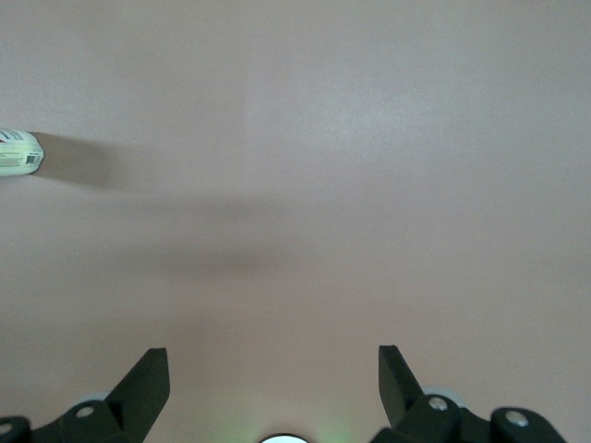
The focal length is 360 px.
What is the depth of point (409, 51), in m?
0.570
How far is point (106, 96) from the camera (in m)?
0.581
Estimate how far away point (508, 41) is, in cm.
56.7
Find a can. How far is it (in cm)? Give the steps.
Location: (19, 151)
Endpoints: (22, 131), (22, 174)
Span in the image = 174 − 131 = 43 px
True span ≈ 6.8 cm
Distance from the camera = focal length × true span ÷ span in the image = 360 × 6.8 ÷ 43 = 56.9 cm
